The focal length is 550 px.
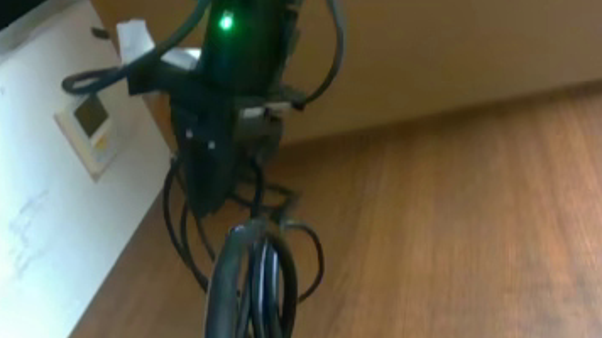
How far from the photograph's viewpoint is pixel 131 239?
37.82 inches

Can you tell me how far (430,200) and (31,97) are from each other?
60.4 centimetres

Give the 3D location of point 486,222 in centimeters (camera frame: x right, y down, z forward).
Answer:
(22.7, 6.8, 71.3)

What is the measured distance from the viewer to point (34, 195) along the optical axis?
2.517ft

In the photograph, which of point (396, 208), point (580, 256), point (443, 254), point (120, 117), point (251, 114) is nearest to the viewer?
point (251, 114)

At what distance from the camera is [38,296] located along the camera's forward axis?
28.85 inches

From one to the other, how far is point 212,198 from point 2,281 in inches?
18.16

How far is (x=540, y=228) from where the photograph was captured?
67.4cm

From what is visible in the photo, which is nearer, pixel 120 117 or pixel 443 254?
pixel 443 254

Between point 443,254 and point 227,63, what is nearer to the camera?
point 227,63

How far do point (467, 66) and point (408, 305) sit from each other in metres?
0.457

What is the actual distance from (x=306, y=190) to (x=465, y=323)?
381mm

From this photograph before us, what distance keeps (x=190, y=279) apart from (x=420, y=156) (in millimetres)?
401

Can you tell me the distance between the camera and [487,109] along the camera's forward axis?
940 mm

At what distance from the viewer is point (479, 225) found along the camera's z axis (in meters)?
0.712

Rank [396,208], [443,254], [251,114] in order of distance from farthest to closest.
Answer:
[396,208]
[443,254]
[251,114]

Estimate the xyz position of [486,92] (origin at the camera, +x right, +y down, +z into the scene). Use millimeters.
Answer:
(293, -121, 948)

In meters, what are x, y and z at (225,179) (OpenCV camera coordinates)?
(-0.053, 0.008, 0.383)

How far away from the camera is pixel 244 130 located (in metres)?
0.353

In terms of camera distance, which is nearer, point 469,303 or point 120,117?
point 469,303

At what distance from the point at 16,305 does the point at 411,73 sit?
0.711 m

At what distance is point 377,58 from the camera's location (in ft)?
3.131

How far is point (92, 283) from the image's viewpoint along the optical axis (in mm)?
844
